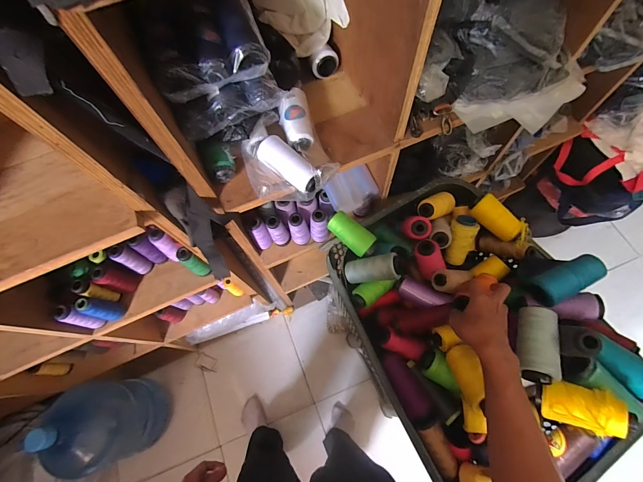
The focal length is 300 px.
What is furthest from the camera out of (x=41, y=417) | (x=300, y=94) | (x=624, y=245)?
(x=624, y=245)

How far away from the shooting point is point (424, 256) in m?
0.586

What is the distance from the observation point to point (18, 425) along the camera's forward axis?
3.083ft

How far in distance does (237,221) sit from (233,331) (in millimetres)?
822

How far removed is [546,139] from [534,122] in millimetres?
403

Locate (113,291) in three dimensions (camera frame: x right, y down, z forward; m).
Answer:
(-0.483, 0.118, 0.702)

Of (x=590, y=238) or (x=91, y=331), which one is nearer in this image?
(x=91, y=331)

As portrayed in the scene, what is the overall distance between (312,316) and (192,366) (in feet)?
1.755

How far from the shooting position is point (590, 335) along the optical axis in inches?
16.95

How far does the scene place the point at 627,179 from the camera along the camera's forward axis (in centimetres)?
87.1

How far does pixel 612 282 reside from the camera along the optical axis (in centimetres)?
136.4

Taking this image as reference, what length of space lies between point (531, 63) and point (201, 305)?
41.65 inches

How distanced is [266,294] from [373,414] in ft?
2.077

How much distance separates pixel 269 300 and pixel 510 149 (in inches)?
37.51

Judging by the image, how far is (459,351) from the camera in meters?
0.508

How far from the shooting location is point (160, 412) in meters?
1.079

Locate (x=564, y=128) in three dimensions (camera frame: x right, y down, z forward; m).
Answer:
(0.664, -0.309, 0.826)

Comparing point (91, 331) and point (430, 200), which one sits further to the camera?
point (91, 331)

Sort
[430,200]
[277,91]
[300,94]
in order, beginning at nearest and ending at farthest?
[277,91], [300,94], [430,200]

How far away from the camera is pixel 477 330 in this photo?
43.0 centimetres

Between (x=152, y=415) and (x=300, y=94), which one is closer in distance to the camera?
(x=300, y=94)

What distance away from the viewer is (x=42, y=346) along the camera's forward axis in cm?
73.0

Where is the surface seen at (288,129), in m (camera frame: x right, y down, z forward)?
(-0.055, -0.187, 0.509)
